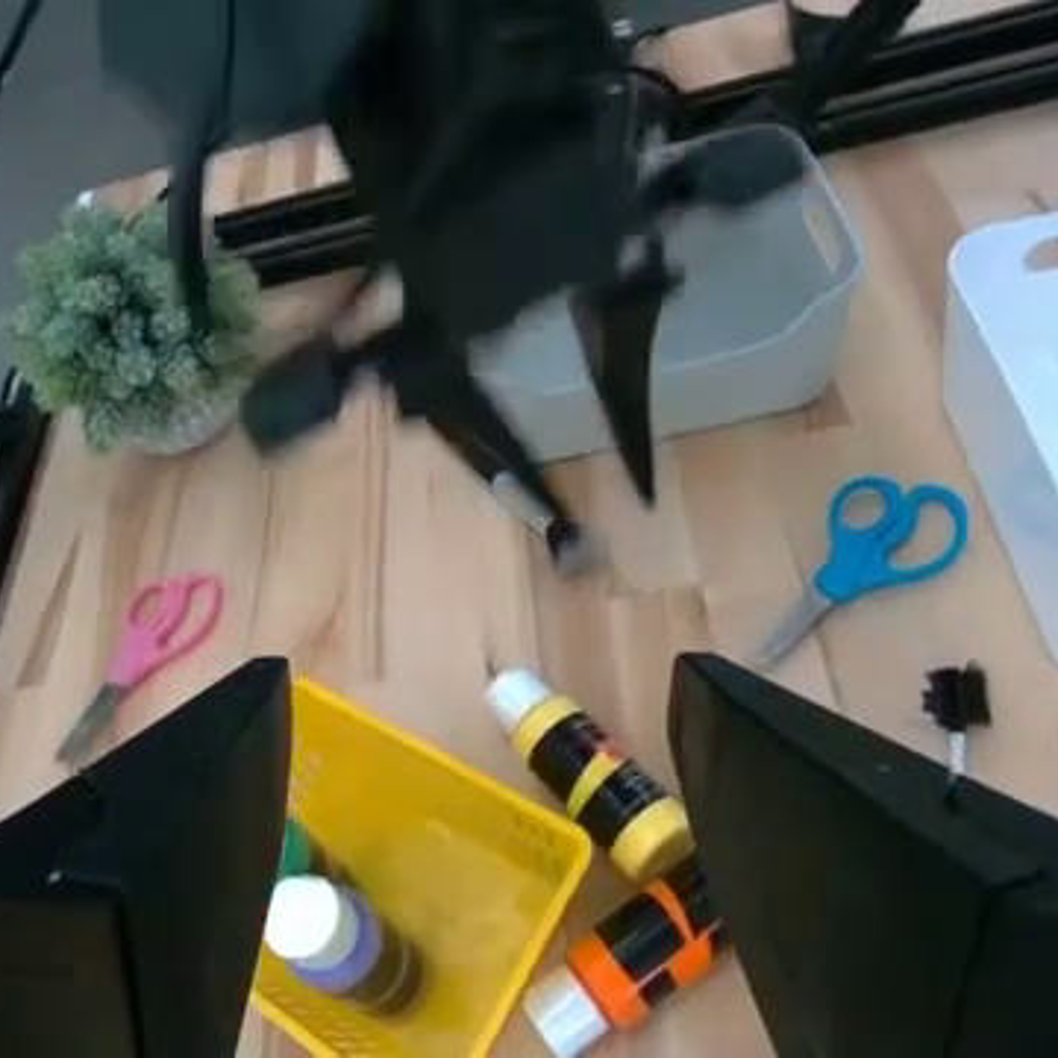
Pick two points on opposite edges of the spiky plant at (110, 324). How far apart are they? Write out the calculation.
Actual size ≈ 13.5 cm
Edges: (7, 315), (259, 338)
Size in the image = sqrt((259 - 7)^2 + (338 - 315)^2) = 253 px
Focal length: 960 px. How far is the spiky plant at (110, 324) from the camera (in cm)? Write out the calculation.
Distance = focal length * actual size / size in the image = 960 * 13.5 / 253 = 51.2 cm
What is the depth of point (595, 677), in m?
0.44
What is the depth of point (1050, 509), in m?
0.35
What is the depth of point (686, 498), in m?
0.48
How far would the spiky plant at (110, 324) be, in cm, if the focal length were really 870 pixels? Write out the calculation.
Distance = focal length * actual size / size in the image = 870 * 13.5 / 253 = 46.4 cm
